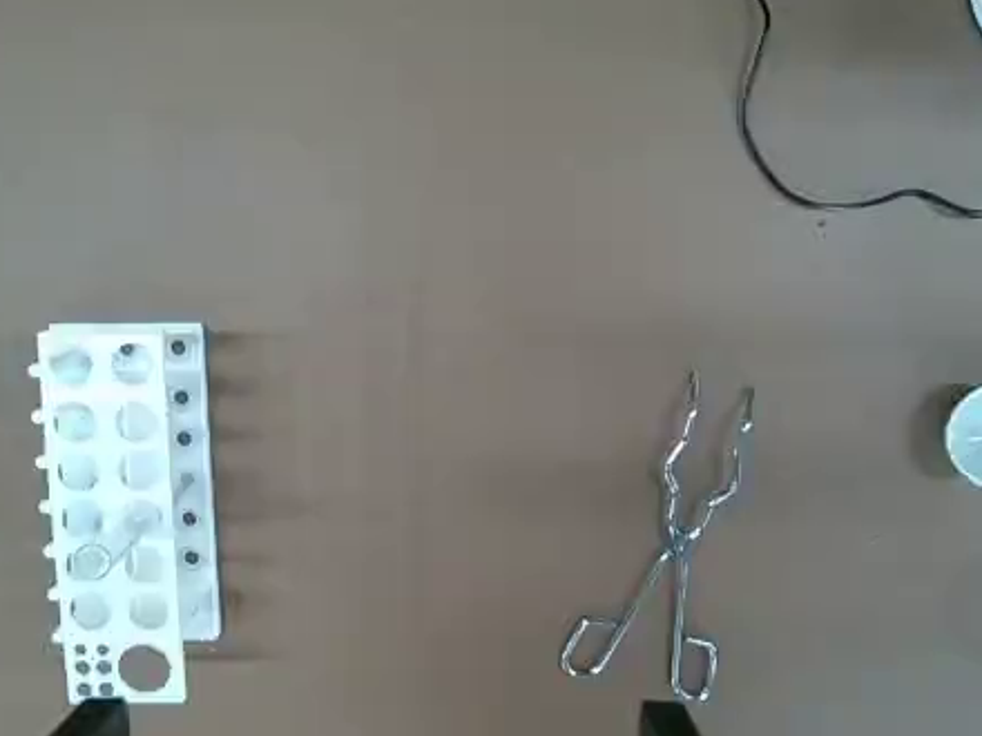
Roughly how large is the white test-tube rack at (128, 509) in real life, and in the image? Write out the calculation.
Physical span ≈ 22.3 cm
Edges: (117, 325), (138, 701)
Apparent span = √((138 - 117)² + (701 - 325)²) = 377 px
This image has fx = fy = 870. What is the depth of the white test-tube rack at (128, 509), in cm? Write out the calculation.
Depth = focal length × physical span / apparent span = 870 × 22.3 / 377 = 51.5 cm
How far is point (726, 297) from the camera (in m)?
0.572
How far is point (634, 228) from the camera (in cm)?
56.2
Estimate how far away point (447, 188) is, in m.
0.555
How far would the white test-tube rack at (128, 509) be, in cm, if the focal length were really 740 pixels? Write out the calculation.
Depth = focal length × physical span / apparent span = 740 × 22.3 / 377 = 43.8 cm
